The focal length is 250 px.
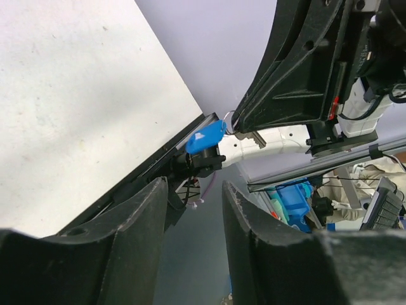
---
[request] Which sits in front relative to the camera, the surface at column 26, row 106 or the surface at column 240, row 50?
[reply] The surface at column 26, row 106.
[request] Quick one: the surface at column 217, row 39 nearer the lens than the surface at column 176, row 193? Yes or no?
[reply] No.
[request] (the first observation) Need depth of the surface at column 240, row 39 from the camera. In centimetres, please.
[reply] Around 71.2 cm.
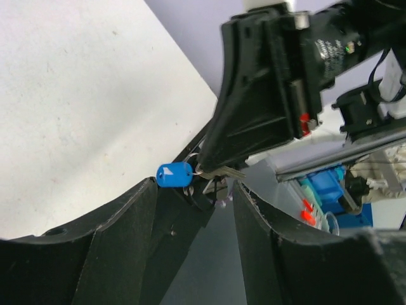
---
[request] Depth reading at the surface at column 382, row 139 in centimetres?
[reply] Around 64.7 cm.
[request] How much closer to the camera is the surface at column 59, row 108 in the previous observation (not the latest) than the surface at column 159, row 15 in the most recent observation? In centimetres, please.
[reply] 29.2 cm.
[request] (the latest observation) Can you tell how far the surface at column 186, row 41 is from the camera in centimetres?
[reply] Around 76.6 cm.
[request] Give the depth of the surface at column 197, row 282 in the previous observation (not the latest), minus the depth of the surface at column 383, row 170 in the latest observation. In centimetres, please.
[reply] -13.7 cm.
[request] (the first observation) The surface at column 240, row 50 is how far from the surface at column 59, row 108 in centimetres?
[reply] Around 51.0 cm.
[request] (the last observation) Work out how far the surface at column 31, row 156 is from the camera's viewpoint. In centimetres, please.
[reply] Around 39.2 cm.
